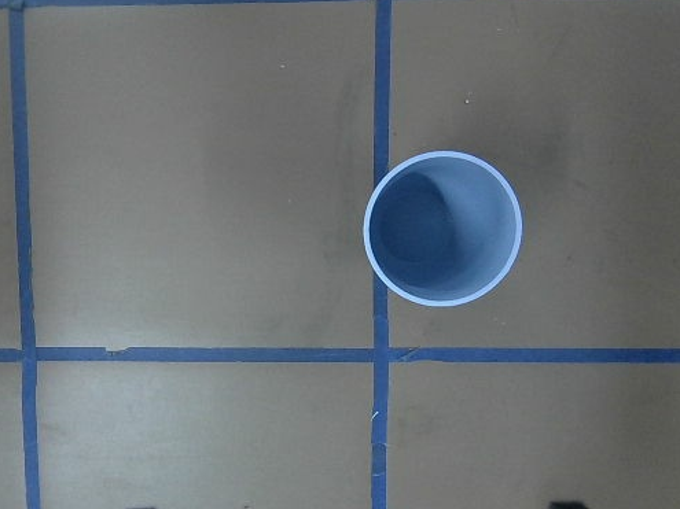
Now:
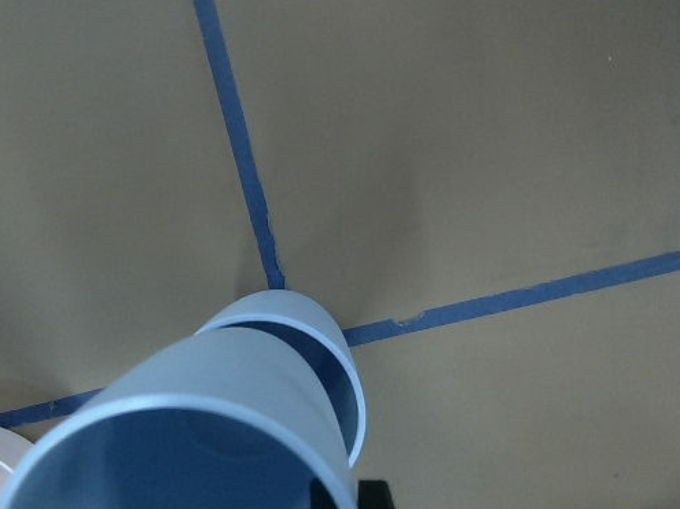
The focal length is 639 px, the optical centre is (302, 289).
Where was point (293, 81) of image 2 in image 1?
[68, 160]
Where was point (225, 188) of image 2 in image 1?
[4, 222]
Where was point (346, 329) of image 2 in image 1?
[67, 347]
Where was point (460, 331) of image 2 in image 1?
[153, 368]
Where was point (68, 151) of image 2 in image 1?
out of view
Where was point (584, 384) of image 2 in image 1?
[234, 430]
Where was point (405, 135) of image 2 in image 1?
[140, 217]
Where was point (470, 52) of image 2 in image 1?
[195, 172]
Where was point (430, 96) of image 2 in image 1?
[162, 195]
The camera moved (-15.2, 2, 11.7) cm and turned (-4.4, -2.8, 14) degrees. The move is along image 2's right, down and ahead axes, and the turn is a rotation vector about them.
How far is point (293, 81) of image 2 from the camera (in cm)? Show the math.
In image 1: (68, 160)
Lens distortion: small
Corrected for the turn = (68, 160) rotated by (4.4, 2.8, -14) degrees = (69, 168)
Disparity in x = 69 - 293 = -224 px
Pixels from centre = 69 - 302 = -233 px
Depth = (focal length * move right - pixels from centre * move ahead) / disparity = (639 * (-15.2) - (-233) * 11.7) / (-224) = (-9712.8 - (-2726.1)) / (-224) = -6986.7 / (-224) = 31.2 cm
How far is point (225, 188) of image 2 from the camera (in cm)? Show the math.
In image 1: (4, 222)
Lens distortion: small
Corrected for the turn = (4, 222) rotated by (4.4, 2.8, -14) degrees = (26, 244)
Disparity in x = 26 - 225 = -199 px
Pixels from centre = 26 - 302 = -276 px
Depth = (focal length * move right - pixels from centre * move ahead) / disparity = (639 * (-15.2) - (-276) * 11.7) / (-199) = (-9712.8 - (-3229.2)) / (-199) = -6483.6 / (-199) = 32.6 cm
